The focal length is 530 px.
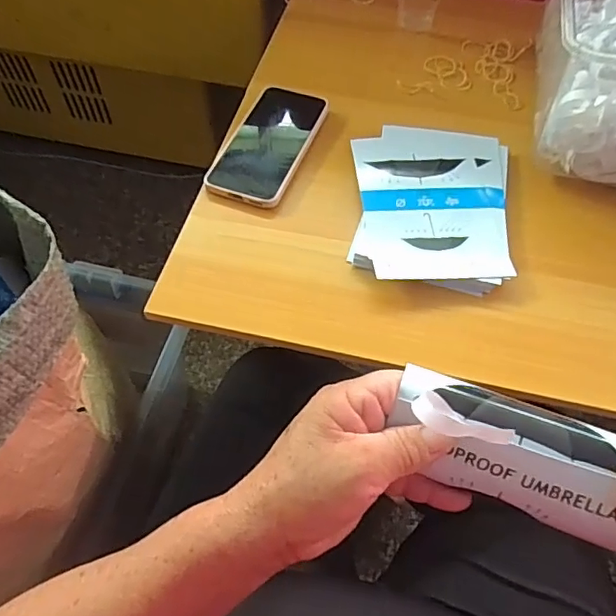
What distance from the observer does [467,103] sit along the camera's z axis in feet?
1.945

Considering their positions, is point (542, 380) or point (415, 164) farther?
point (415, 164)

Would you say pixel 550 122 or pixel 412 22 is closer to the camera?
pixel 550 122

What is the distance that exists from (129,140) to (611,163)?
1.117 metres

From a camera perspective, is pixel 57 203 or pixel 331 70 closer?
pixel 331 70

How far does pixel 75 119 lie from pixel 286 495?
133.4 cm

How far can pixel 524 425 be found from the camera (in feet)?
0.804

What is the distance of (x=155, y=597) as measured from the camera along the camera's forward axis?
0.234 meters

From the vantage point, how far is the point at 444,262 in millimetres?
450

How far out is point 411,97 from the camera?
59.5 cm

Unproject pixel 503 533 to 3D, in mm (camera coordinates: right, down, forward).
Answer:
(155, 178, 415)

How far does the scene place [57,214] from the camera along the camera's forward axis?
1217mm

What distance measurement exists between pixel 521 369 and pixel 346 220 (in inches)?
7.96

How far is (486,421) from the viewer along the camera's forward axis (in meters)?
0.247

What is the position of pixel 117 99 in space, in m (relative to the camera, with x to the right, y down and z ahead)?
(-0.442, -0.486, 1.222)

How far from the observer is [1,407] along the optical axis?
315 millimetres

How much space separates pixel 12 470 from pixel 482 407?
316 millimetres

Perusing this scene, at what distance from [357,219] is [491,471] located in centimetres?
29.6

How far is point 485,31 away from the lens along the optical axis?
673mm

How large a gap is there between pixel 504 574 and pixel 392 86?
0.503 meters

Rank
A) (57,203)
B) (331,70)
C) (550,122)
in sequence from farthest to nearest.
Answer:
(57,203)
(331,70)
(550,122)

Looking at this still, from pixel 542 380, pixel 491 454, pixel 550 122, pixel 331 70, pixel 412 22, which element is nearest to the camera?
pixel 491 454

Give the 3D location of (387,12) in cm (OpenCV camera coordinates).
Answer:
(10.6, -39.3, 70.0)
